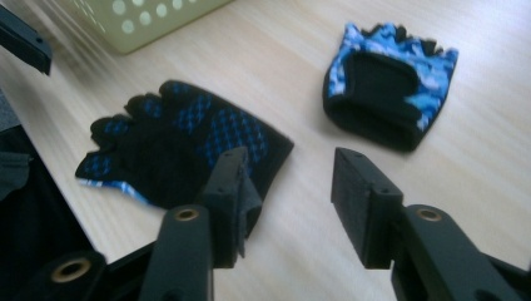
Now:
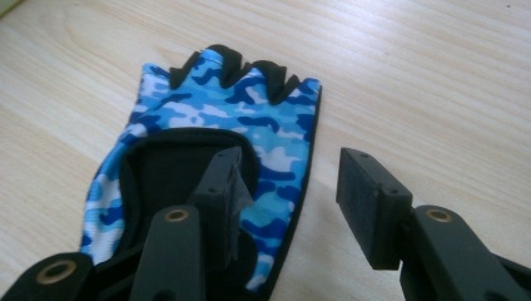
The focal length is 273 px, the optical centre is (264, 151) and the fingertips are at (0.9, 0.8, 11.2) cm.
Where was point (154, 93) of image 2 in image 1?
[356, 37]
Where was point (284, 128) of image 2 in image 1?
[436, 69]
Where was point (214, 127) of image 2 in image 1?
[395, 58]
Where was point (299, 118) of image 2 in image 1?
[444, 67]
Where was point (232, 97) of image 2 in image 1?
[402, 47]
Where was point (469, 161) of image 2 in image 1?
out of view
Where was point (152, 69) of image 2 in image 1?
[353, 26]
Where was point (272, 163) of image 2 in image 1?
[426, 79]
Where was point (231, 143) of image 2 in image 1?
[404, 70]
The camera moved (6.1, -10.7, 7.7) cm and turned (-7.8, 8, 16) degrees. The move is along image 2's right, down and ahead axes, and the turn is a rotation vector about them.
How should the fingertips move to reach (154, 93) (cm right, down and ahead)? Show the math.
Match in image 1: (356, 37)
Lens distortion: small
With the camera's turn undone = (356, 37) rotated by (7.8, -8, -16) degrees = (280, -22)
Shift in x = 280 − 154 = 126 px
Pixels from centre = 280 − 264 = 16 px
Depth = (focal length × move right − pixels from centre × move ahead) / shift = (273 × 6.1 − 16 × 7.7) / 126 = (1665.3 − 123.2) / 126 = 1542.1 / 126 = 12.2 cm
Right of the camera = (x − centre x) × depth / focal length = (154 − 264) × 12.2 / 273 = -4.9 cm
Down from the camera = (y − centre y) × depth / focal length = (93 − 151) × 12.2 / 273 = -2.6 cm
Offset = (right, down, depth) − fingertips = (-4.9, -2.6, 12.2) − (0.9, 0.8, 11.2) = (-5.8, -3.4, 1.0) cm
Would closing now pinch that exact spot? no
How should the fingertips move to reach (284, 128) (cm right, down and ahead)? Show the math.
Match in image 1: (436, 69)
Lens distortion: small
With the camera's turn undone = (436, 69) rotated by (7.8, -8, -16) degrees = (363, -5)
Shift in y = -5 − 128 = -133 px
Pixels from centre = -5 − 151 = -156 px
Depth = (focal length × move down − pixels from centre × move ahead) / shift = (273 × (-10.7) − (-156) × 7.7) / (-133) = (-2921.1 − (-1201.2)) / (-133) = -1719.9 / (-133) = 12.9 cm
Right of the camera = (x − centre x) × depth / focal length = (284 − 264) × 12.9 / 273 = 0.9 cm
Down from the camera = (y − centre y) × depth / focal length = (128 − 151) × 12.9 / 273 = -1.1 cm
Offset = (right, down, depth) − fingertips = (0.9, -1.1, 12.9) − (0.9, 0.8, 11.2) = (0.0, -1.9, 1.7) cm
Would closing now pinch that exact spot? no
